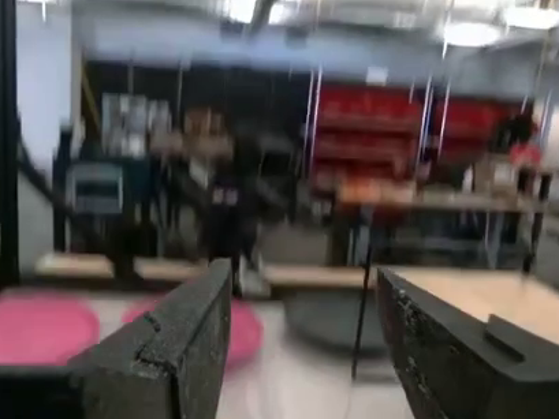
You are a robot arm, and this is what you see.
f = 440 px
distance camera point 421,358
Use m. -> 0.083 m
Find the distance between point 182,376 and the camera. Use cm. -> 6.4 cm
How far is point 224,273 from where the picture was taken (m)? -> 0.096 m
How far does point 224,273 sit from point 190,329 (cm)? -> 2.7 cm
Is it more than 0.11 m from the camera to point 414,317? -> No
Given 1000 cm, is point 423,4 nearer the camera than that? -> Yes
